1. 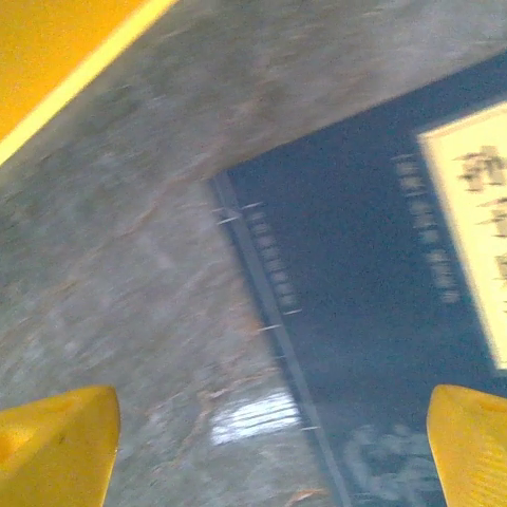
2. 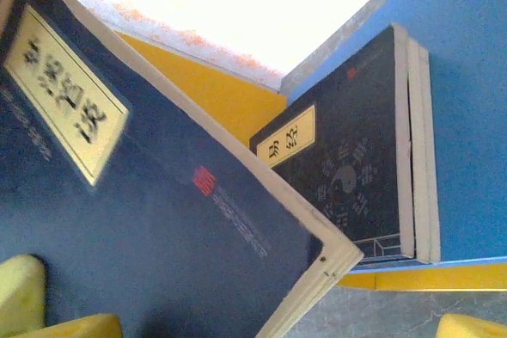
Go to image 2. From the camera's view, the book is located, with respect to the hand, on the right.
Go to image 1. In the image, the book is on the right.
